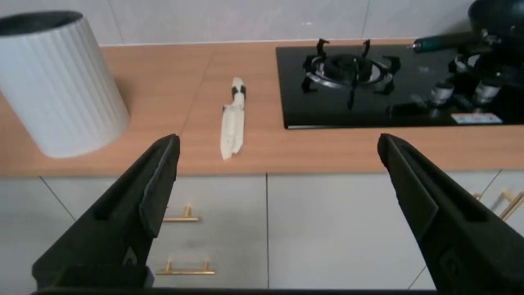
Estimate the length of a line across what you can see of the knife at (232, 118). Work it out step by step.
Actual size ≈ 4.3 cm
Edge pixels: (222, 118), (244, 119)
Apparent size = √((244 − 222)² + (119 − 118)²) = 22 px
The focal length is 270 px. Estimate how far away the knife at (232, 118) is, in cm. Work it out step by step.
Depth = focal length × actual size ÷ apparent size = 270 × 4.3 ÷ 22 = 52.8 cm
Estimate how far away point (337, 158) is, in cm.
43.2
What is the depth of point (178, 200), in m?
0.500
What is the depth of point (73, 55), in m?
0.378
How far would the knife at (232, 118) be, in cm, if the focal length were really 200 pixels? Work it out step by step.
Depth = focal length × actual size ÷ apparent size = 200 × 4.3 ÷ 22 = 39.1 cm
